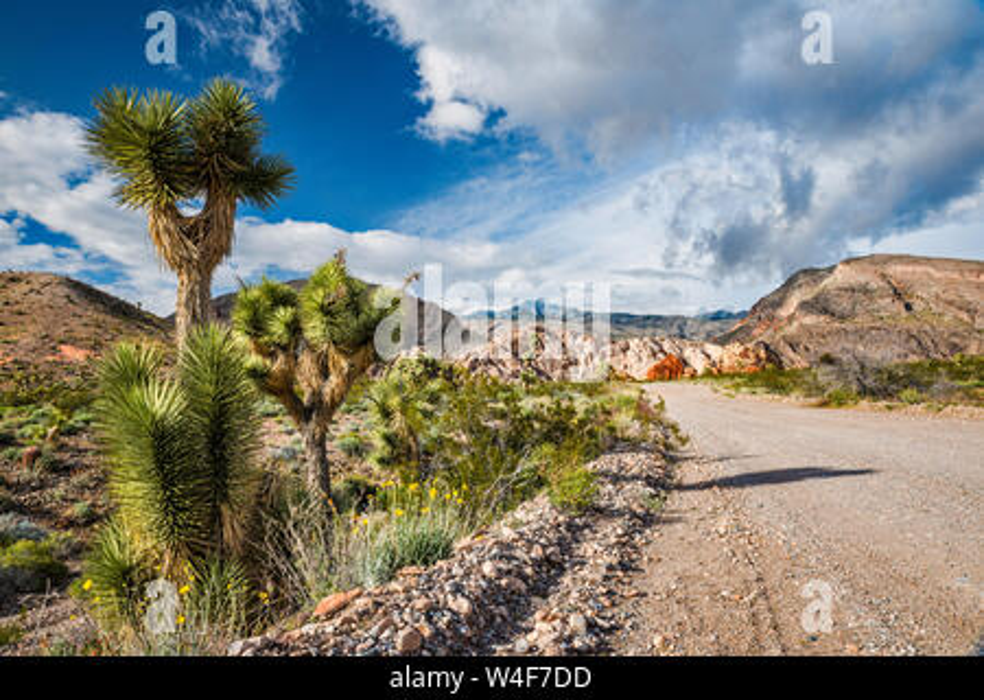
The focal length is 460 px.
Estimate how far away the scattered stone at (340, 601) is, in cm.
337.1
